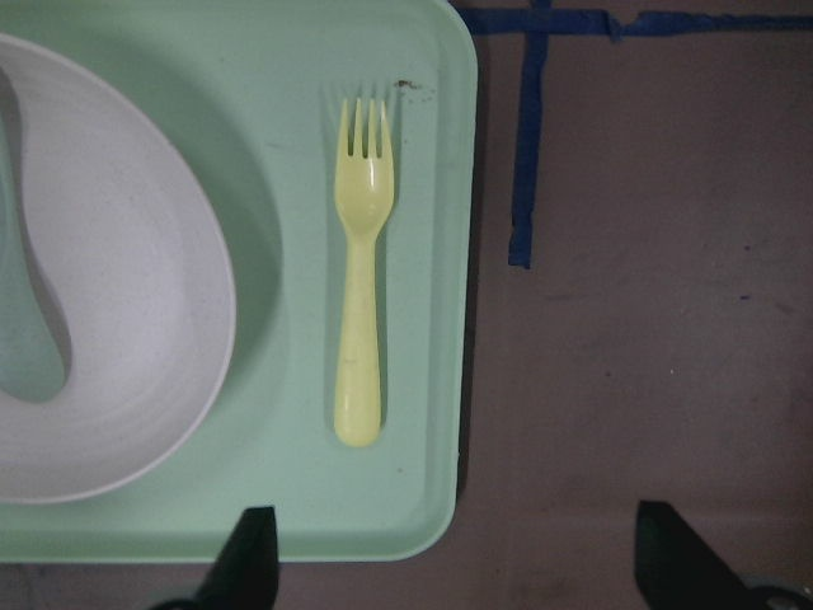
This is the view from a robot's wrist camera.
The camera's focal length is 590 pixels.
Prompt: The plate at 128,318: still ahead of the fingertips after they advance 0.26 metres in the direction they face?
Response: No.

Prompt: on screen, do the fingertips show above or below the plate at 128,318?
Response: Below.

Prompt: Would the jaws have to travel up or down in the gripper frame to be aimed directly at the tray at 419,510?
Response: Down.

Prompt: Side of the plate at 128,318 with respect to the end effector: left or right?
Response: Left.

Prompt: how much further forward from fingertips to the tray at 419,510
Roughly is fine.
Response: 14 centimetres.

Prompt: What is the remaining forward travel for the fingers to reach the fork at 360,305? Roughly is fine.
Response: 11 centimetres.

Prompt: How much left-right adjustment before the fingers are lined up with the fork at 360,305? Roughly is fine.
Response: 4 centimetres to the left.

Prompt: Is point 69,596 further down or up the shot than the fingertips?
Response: Down.

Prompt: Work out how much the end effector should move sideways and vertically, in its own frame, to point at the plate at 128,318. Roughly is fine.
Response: 14 centimetres to the left, then 4 centimetres up.

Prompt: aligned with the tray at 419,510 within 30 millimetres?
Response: No.

